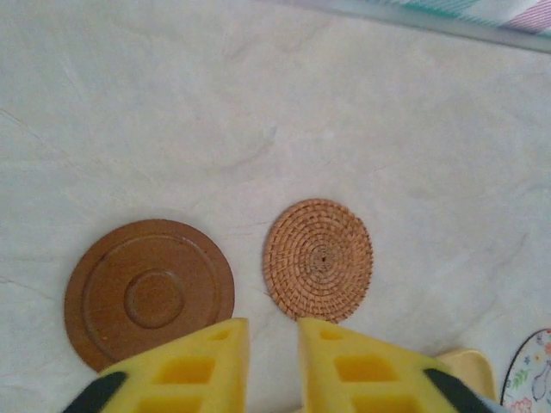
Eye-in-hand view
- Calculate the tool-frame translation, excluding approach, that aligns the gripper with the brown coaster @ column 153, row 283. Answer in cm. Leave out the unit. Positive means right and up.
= (-8.0, -7.5)
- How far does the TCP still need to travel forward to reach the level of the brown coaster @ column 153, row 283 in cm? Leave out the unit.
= 11.6
